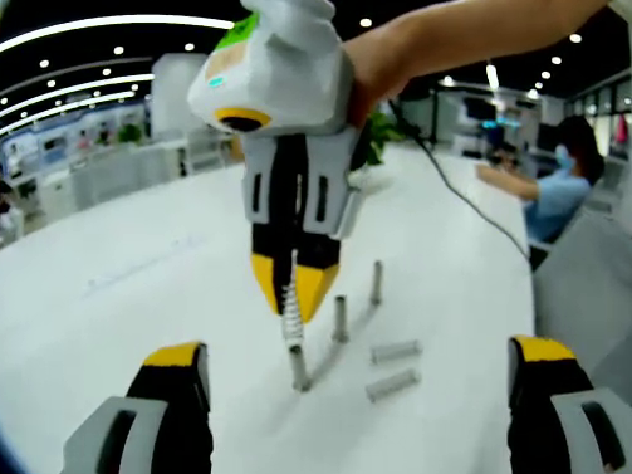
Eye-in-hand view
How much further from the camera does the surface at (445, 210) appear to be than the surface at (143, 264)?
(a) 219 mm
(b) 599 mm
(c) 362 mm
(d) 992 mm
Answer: (a)
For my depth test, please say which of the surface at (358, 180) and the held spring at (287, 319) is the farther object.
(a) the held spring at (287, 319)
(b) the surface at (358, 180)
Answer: (b)
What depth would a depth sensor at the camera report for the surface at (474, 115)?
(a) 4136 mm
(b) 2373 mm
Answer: (a)
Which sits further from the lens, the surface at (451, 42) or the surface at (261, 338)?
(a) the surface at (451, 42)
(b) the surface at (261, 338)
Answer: (b)
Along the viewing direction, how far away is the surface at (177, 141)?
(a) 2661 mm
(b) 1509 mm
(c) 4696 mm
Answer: (a)
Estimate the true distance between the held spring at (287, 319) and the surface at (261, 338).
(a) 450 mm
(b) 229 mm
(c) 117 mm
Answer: (c)
